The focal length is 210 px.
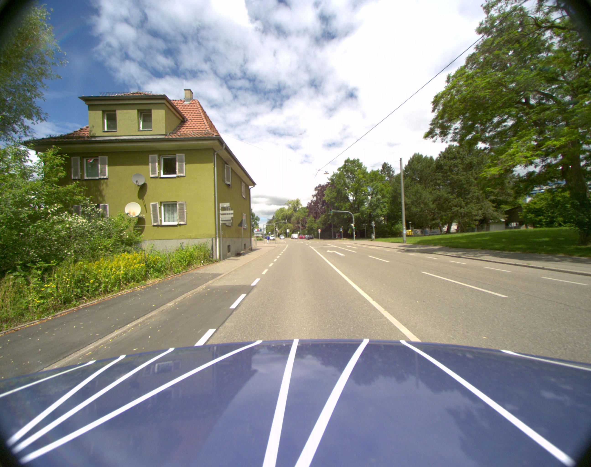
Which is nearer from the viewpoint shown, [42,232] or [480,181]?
[42,232]

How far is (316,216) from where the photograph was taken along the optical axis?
236ft

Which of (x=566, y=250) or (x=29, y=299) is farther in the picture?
(x=566, y=250)

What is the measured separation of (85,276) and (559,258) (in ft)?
59.9

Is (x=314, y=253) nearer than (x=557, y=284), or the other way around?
(x=557, y=284)

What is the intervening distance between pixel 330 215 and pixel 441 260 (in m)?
40.4

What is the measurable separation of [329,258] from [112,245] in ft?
35.2

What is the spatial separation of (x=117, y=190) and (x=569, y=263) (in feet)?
73.0

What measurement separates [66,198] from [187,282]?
3.99 meters

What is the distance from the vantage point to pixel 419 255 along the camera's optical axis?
1442 centimetres

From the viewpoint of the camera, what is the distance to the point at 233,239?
1509cm

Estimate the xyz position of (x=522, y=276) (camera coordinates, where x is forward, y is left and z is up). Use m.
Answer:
(7.48, -8.12, -1.45)

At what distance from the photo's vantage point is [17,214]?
16.5ft

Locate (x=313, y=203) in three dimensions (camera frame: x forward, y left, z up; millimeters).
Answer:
(77587, -6297, 12256)

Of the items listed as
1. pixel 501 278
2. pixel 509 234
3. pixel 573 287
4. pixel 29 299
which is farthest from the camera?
pixel 509 234

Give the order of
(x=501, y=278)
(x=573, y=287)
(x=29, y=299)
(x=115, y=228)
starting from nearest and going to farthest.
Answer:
1. (x=29, y=299)
2. (x=573, y=287)
3. (x=501, y=278)
4. (x=115, y=228)

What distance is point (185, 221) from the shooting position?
38.6 feet

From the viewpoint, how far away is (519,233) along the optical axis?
2078 centimetres

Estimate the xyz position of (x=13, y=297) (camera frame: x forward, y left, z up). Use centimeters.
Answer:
(392, 534, -115)

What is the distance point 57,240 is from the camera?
4.82 metres

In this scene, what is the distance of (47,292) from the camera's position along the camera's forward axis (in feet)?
14.9

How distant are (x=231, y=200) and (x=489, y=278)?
14.3 meters

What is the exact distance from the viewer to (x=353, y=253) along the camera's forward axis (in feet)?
54.6
